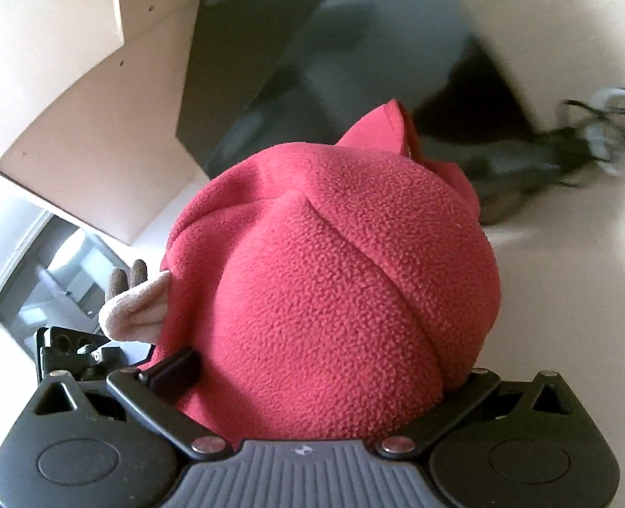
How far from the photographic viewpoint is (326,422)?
0.070 metres

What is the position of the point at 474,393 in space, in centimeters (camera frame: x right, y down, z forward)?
(4.3, 3.6, 7.2)

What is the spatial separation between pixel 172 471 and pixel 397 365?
0.054 metres

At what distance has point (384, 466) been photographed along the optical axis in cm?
4.8

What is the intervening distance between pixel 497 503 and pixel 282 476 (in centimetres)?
3.7

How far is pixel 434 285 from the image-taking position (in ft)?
0.253

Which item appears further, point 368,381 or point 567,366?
point 567,366

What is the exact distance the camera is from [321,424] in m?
0.070

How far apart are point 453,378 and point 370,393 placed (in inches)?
0.94

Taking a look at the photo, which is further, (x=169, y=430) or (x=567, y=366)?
(x=567, y=366)

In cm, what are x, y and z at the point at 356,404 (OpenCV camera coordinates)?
(1.0, 3.5, 6.9)

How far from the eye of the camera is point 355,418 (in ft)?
0.223

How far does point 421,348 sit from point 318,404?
2.9 centimetres

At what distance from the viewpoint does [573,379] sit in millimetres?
136

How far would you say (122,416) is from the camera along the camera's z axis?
2.83 inches

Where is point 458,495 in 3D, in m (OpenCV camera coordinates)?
(0.024, 0.039, 0.038)

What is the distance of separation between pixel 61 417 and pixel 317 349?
66mm

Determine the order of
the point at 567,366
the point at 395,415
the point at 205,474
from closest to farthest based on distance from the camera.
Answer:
the point at 205,474 → the point at 395,415 → the point at 567,366

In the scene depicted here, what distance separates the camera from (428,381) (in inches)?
2.76

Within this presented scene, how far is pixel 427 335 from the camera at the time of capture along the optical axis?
2.95 inches

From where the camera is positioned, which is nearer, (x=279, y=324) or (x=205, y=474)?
(x=205, y=474)

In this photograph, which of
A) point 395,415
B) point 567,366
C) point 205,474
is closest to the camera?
point 205,474

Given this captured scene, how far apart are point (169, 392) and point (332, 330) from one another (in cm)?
5.9
